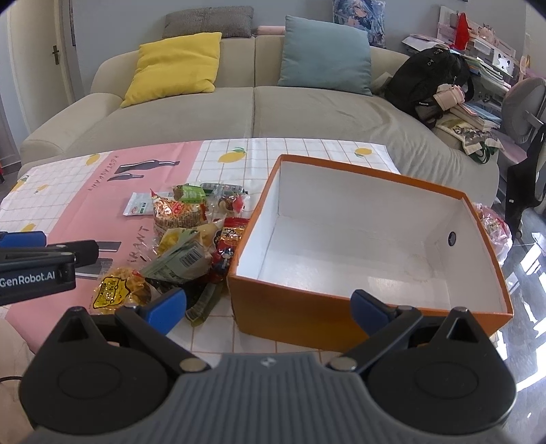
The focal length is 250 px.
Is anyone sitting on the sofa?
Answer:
No, nobody is sitting on the sofa.
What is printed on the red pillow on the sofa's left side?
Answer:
That pillow is yellow, not red.
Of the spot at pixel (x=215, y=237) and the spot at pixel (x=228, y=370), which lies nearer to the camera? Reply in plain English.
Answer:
The spot at pixel (x=228, y=370) is in front.
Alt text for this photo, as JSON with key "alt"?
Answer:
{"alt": "Black gripper in front of a table holding a large open bin and a pile of packaged items, with a sofa behind"}
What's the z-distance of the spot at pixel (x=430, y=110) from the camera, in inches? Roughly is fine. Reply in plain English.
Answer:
About 32 inches.
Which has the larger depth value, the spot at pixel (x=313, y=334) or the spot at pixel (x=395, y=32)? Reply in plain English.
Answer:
The spot at pixel (x=395, y=32) sits farther back.
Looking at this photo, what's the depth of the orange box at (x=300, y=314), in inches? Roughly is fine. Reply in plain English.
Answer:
Approximately 8 inches.
